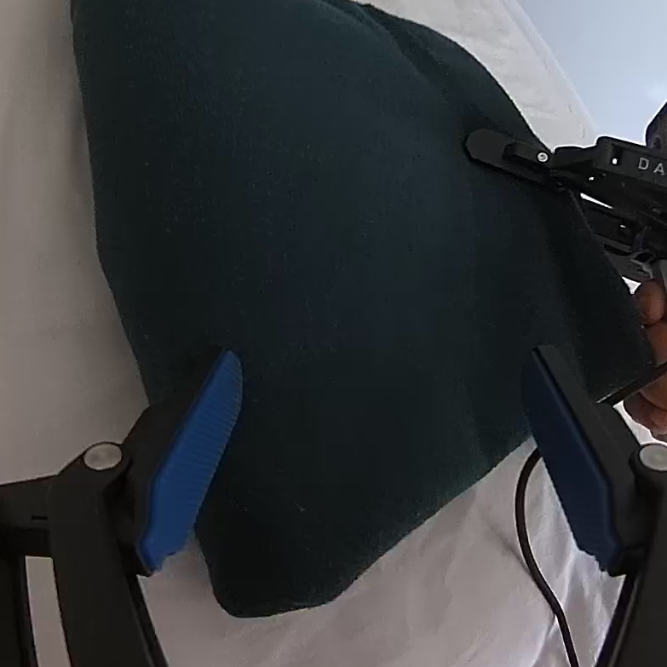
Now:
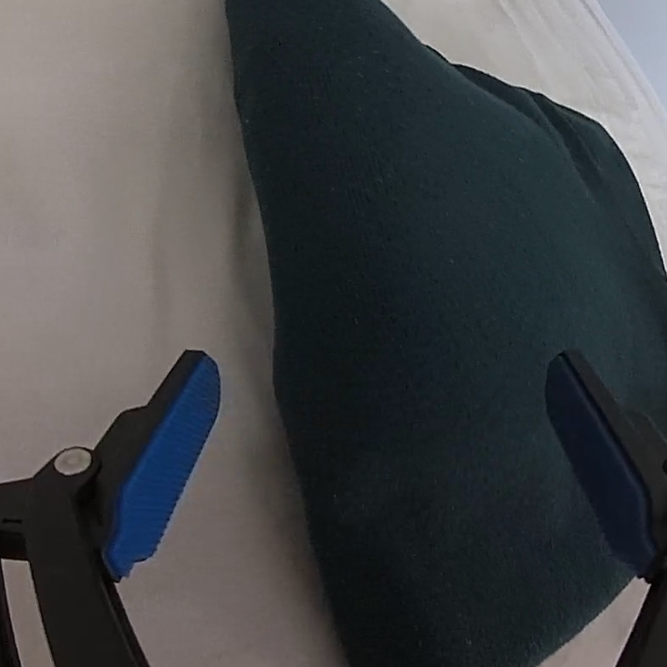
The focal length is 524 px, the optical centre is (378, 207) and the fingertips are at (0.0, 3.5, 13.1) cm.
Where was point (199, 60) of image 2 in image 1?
[45, 7]
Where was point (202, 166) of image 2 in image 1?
[44, 99]
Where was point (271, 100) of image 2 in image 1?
[104, 29]
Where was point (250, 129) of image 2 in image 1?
[85, 57]
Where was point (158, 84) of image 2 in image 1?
[1, 26]
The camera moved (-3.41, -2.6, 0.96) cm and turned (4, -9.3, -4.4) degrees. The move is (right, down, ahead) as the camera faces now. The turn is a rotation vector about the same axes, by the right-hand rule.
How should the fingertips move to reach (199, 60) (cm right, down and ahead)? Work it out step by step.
In image 1: (45, 7)
Lens distortion: too large to triangulate
Depth ≈ 20.2 cm
Right of the camera ≈ -7.4 cm
Down from the camera ≈ -6.1 cm
From the fingertips = (right, down, depth) - fingertips = (-7.4, -6.1, 20.2) - (0.0, 3.5, 13.1) = (-7.4, -9.6, 7.1) cm
Between the fingers? no
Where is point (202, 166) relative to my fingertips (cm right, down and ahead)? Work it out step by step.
In image 1: (44, 99)
Lens distortion: too large to triangulate
Depth ≈ 18.1 cm
Right of the camera ≈ -6.4 cm
Down from the camera ≈ -1.5 cm
From the fingertips = (right, down, depth) - fingertips = (-6.4, -1.5, 18.1) - (0.0, 3.5, 13.1) = (-6.4, -5.0, 5.0) cm
Between the fingers? no
